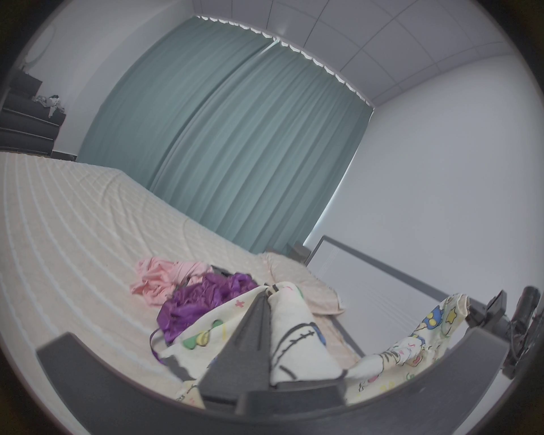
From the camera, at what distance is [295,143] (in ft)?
4.909

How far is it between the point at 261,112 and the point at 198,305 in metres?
1.722

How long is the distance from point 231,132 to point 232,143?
0.415 ft

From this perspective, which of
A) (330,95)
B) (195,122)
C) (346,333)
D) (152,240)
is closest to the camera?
(152,240)

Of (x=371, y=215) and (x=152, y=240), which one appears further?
(x=371, y=215)

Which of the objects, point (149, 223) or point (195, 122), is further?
point (195, 122)

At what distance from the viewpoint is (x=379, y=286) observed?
2.061 ft

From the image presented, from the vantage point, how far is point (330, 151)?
5.192 feet

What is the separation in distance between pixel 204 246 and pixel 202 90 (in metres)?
1.669

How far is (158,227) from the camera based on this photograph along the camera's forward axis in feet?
2.164

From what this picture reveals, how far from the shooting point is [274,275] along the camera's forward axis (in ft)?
2.937

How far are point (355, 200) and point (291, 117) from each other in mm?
1124

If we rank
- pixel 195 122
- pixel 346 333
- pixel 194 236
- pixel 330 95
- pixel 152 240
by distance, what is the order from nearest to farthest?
pixel 152 240 → pixel 346 333 → pixel 194 236 → pixel 195 122 → pixel 330 95

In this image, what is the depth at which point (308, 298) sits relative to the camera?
28.50 inches

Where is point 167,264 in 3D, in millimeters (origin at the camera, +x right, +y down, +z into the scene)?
(-364, 164, 434)

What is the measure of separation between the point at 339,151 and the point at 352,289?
153.1 centimetres

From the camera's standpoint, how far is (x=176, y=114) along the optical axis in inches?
47.82

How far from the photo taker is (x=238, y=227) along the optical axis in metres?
1.511

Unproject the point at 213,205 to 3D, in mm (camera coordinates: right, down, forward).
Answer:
(-590, -122, 1431)

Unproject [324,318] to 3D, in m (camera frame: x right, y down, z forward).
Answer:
(0.317, 0.601, 0.735)

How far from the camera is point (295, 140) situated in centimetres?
149.2

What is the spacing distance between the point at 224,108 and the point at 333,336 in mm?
2068

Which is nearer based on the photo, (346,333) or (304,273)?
(346,333)
